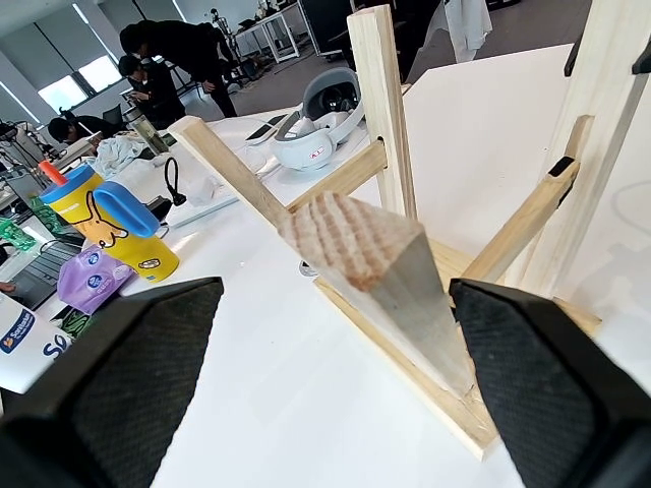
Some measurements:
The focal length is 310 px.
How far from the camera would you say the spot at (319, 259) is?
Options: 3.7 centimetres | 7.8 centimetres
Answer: 7.8 centimetres
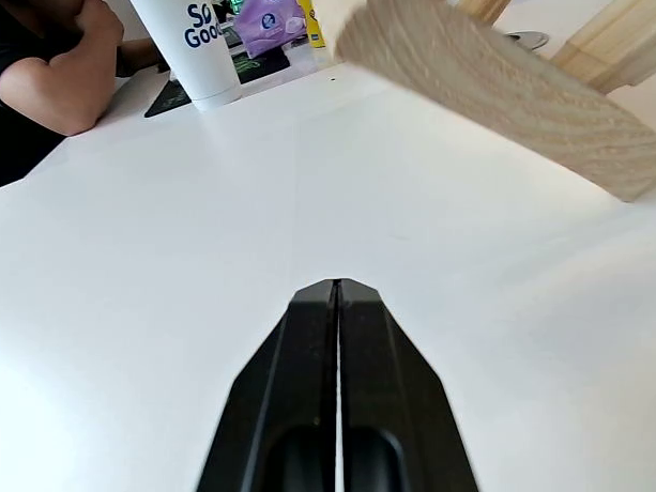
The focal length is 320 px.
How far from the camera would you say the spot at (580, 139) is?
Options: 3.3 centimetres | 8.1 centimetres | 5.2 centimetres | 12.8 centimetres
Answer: 12.8 centimetres
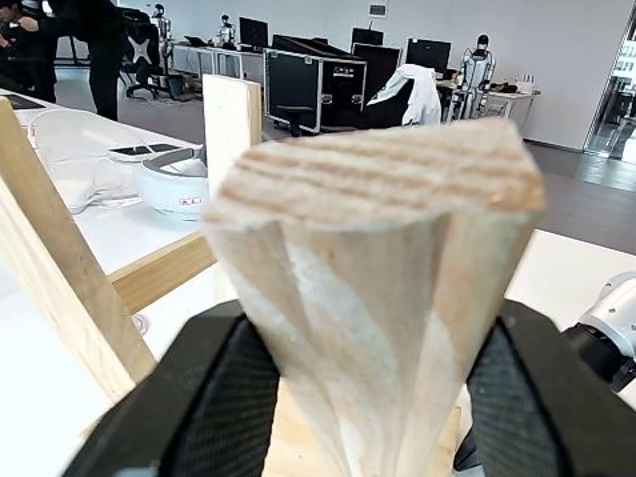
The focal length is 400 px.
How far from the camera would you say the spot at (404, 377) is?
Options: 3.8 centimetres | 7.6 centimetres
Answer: 7.6 centimetres
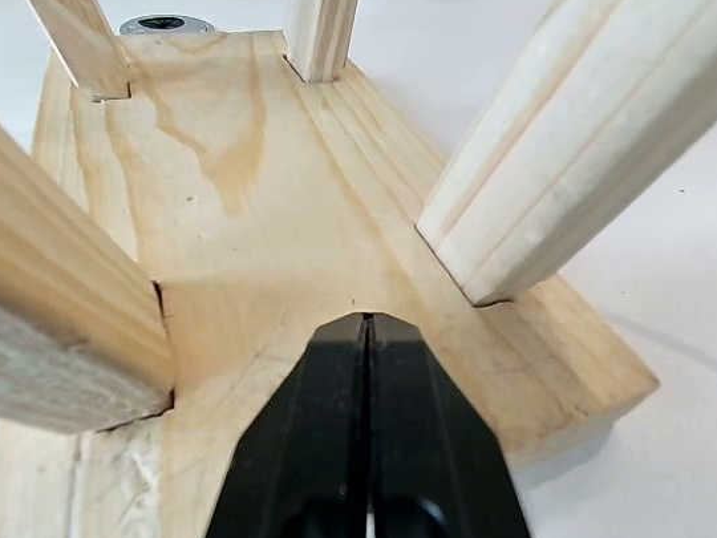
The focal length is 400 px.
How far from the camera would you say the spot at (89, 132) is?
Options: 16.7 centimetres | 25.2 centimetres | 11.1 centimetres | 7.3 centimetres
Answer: 16.7 centimetres
